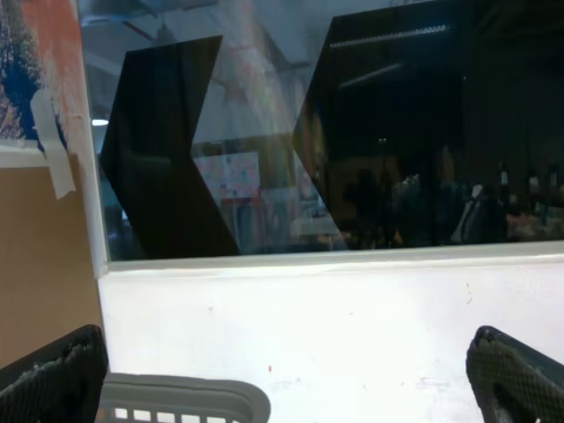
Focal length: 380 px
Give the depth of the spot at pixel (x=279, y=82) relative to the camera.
69.5 centimeters
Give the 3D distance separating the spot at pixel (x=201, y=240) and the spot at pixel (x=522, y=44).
65.6 centimeters
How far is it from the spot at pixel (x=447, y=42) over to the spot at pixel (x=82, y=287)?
78.1 centimeters
